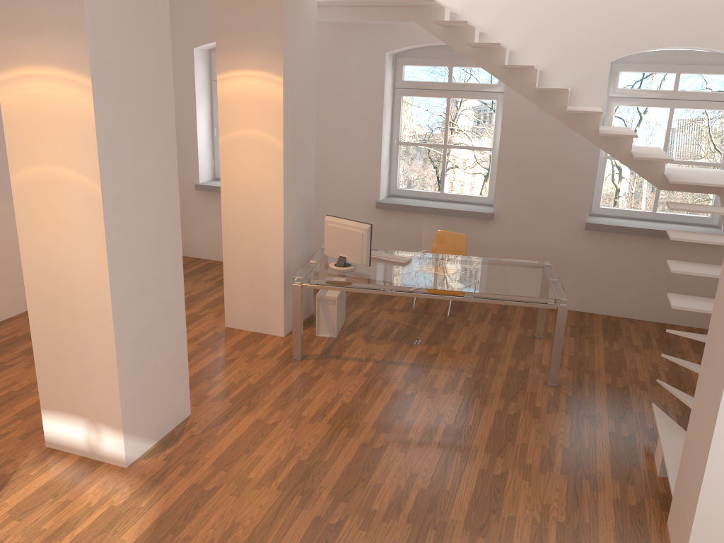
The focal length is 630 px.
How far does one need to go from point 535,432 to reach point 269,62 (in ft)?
11.8

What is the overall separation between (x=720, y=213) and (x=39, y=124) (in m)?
4.79

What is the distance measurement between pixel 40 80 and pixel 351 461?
2.86m

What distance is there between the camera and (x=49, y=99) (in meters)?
3.33

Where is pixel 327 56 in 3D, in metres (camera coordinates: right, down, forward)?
(-0.38, -2.40, 7.00)

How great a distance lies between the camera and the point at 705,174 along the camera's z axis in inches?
223

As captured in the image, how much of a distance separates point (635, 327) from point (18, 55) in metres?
5.87

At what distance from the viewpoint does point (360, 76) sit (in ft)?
22.8

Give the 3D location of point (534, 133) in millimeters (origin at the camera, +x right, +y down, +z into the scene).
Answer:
(1788, -1428, 6512)

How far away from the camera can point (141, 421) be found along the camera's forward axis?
3983 mm

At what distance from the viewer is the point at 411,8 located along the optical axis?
5932mm

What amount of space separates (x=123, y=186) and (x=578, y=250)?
4.83 m

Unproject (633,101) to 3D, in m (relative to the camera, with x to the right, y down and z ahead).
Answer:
(2.79, -1.74, 6.42)

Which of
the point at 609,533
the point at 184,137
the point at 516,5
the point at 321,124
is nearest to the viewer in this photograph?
the point at 609,533

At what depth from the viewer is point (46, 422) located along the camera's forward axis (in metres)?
4.02

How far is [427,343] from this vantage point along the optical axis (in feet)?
19.3

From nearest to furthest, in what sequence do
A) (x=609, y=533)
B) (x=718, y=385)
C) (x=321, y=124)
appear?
1. (x=718, y=385)
2. (x=609, y=533)
3. (x=321, y=124)

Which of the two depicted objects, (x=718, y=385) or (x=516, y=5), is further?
(x=516, y=5)

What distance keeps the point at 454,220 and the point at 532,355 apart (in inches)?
77.3

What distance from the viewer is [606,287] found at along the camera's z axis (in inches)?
264

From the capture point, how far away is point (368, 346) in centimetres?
576

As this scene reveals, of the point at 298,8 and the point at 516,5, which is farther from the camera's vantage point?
the point at 516,5

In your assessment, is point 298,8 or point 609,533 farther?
point 298,8
